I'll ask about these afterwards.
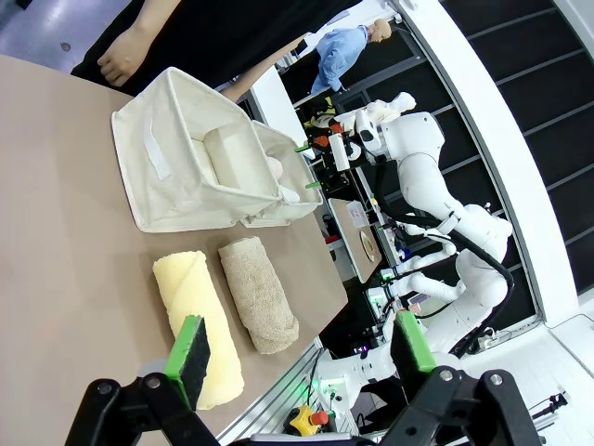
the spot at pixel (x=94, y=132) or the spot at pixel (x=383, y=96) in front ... the spot at pixel (x=94, y=132)
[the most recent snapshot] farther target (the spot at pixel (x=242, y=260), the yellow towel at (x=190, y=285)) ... the spot at pixel (x=242, y=260)
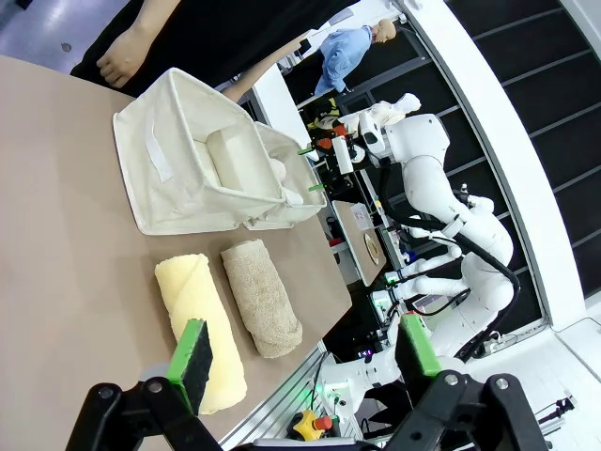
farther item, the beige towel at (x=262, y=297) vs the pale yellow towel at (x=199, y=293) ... the beige towel
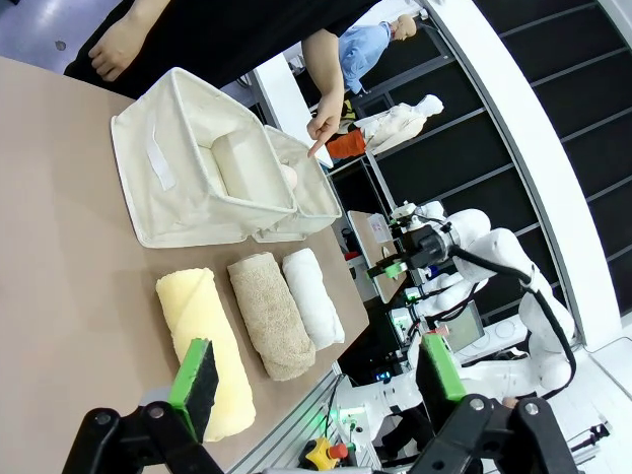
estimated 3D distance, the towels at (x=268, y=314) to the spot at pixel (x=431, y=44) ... 4391 mm
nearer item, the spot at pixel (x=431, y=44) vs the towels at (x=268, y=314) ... the towels at (x=268, y=314)
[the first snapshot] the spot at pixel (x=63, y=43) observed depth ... 1292 mm
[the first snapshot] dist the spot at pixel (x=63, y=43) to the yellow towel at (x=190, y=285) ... 1763 mm
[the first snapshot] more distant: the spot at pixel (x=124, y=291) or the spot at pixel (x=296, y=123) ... the spot at pixel (x=296, y=123)
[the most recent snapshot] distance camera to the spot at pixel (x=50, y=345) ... 279 mm
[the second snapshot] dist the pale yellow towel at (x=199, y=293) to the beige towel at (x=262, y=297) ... 162 mm
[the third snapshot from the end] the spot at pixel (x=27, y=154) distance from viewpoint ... 311 mm
